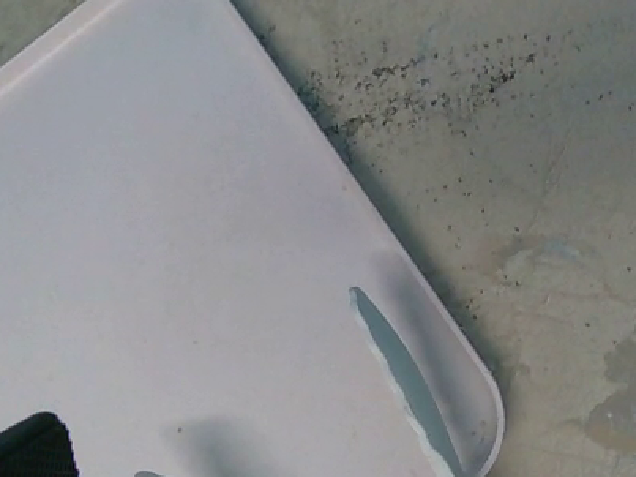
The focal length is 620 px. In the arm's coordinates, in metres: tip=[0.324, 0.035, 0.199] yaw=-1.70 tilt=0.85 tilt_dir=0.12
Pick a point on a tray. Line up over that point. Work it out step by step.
Tray: pixel (125, 221)
Spot straight below the gripper: (491, 446)
Offset right in the image ≈ -0.204 m
Offset up in the image ≈ 0.125 m
Image right, in the arm's axes = (cos(yaw), sin(yaw)) = (cos(-1.70), sin(-1.70)) = (-0.129, -0.992)
Image up, in the arm's axes = (-sin(yaw), cos(yaw)) = (0.992, -0.129)
Move = offset right · image right + offset up · image up = -0.204 · (-0.129, -0.992) + 0.125 · (0.992, -0.129) = (0.150, 0.186) m
Goal = tip + move = (0.324, 0.035) + (0.150, 0.186) = (0.474, 0.221) m
Distance to move = √(0.150² + 0.186²) = 0.239 m
Lined up already (within 0.02 m)? 0.239 ≥ 0.02, so no
